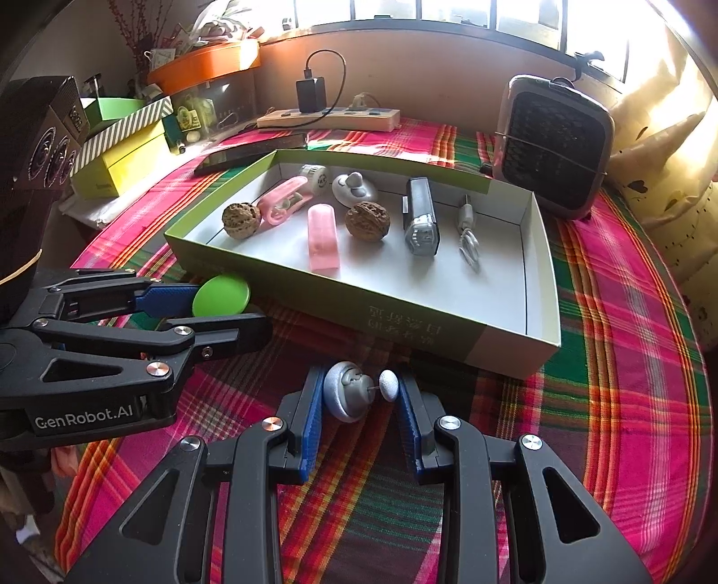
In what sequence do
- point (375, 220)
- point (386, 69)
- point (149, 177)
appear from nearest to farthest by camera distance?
point (375, 220) → point (149, 177) → point (386, 69)

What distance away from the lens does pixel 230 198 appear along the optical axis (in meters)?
0.205

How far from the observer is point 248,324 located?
0.382 ft

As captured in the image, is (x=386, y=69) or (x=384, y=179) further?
(x=386, y=69)

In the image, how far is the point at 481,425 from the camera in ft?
0.361

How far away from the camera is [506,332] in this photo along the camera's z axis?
0.099m

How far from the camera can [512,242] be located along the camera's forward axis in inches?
7.32

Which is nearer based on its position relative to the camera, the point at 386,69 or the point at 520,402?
the point at 520,402

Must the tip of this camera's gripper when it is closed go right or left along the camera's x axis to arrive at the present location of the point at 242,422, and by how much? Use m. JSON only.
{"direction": "left", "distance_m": 0.055}

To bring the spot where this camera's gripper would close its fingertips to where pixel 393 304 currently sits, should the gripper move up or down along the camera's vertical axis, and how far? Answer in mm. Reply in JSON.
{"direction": "up", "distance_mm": 35}

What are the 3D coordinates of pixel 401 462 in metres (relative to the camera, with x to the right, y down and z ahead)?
(0.019, 0.069, 0.103)

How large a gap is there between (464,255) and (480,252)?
0.047ft

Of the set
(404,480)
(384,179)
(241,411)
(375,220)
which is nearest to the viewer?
(404,480)

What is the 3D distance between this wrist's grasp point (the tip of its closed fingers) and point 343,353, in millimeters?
16

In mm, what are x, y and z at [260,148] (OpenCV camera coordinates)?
(-130, -204, 315)

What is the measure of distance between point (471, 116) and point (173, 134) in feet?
2.160

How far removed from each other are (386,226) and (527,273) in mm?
102

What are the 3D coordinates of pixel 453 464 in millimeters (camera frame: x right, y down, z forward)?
(27, 46, 64)

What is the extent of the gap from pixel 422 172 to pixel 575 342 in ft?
0.563

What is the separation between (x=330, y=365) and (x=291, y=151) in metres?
0.208

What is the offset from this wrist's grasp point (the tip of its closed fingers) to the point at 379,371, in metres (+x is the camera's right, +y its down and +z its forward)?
(0.010, -0.002, 0.002)

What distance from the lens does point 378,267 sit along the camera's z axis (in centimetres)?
17.3

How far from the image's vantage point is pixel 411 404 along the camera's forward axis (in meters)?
0.087

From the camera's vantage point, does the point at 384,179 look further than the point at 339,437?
Yes

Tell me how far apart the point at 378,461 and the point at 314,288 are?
3.29 inches

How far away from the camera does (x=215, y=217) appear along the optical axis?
0.196 meters

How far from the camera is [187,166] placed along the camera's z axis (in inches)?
13.59
